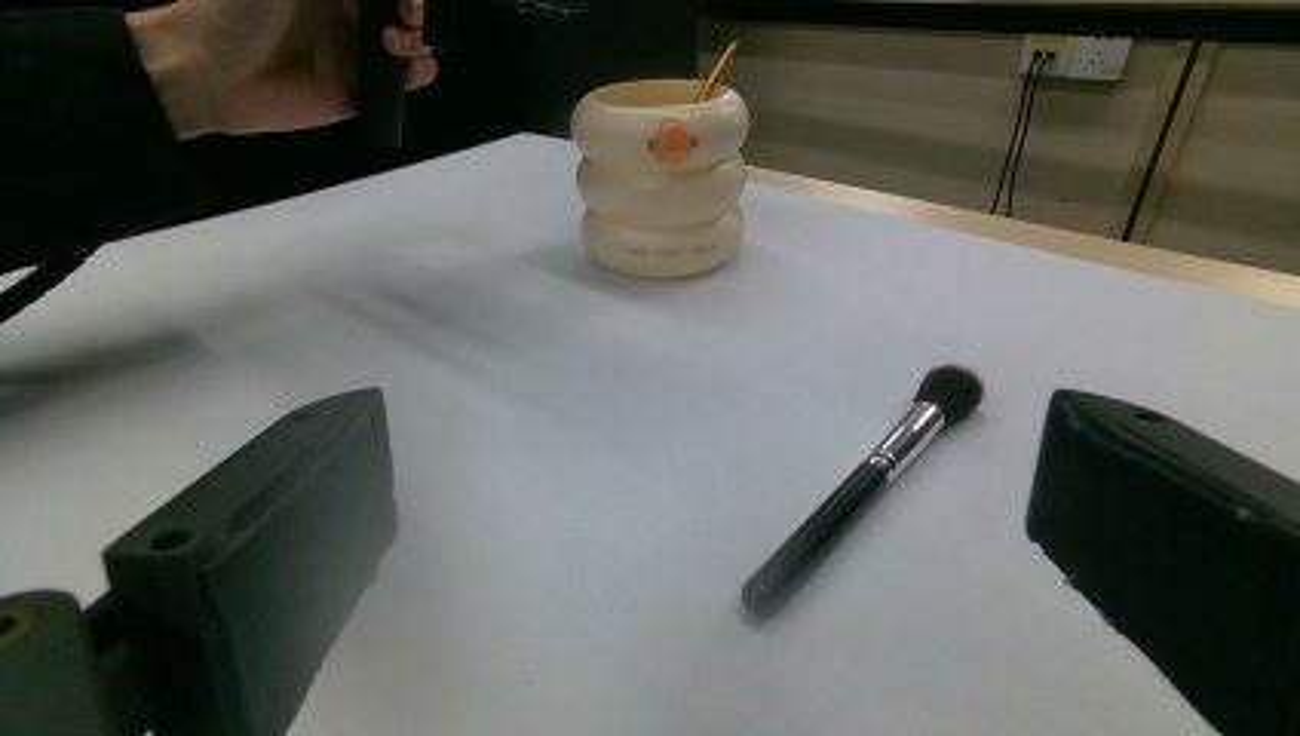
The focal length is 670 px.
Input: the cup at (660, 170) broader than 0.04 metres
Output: yes
